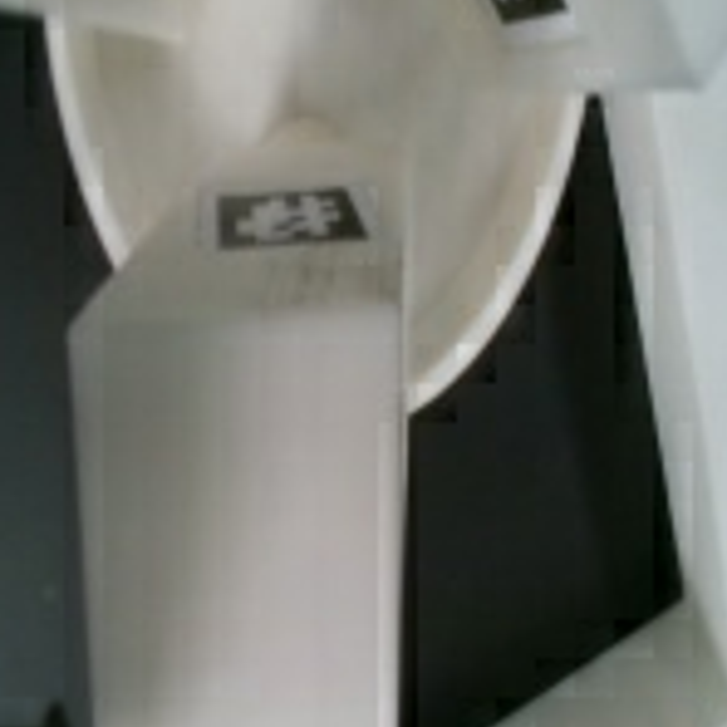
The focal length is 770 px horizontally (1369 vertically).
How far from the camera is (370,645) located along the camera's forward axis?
0.090 metres

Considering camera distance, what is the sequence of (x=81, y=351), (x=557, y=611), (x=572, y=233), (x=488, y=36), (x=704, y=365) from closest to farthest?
(x=81, y=351) < (x=488, y=36) < (x=704, y=365) < (x=572, y=233) < (x=557, y=611)

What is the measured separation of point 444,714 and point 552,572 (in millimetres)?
36

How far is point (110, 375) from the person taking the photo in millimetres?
81

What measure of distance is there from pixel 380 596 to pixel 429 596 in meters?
0.116

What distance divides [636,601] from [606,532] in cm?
1.5

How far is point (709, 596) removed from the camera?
18.6 cm

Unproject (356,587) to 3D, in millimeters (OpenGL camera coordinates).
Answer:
(-1, -14, -88)

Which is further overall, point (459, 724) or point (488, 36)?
point (459, 724)

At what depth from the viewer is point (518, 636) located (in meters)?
0.207

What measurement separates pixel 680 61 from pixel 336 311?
0.042 meters

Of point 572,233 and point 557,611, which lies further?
point 557,611

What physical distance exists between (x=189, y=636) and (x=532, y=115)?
0.103m

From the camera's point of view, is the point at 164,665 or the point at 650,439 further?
the point at 650,439

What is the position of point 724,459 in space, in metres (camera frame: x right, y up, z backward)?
(0.076, -0.011, -0.167)

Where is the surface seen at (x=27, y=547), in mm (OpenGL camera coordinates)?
(-84, -26, -192)

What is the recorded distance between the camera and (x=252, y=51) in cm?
16.5

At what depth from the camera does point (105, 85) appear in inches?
6.00

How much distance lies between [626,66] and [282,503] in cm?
5.3

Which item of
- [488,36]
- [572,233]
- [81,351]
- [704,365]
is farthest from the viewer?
[572,233]

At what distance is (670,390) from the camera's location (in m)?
0.181

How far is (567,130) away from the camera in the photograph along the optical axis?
0.151 metres

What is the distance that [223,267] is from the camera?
0.309 ft
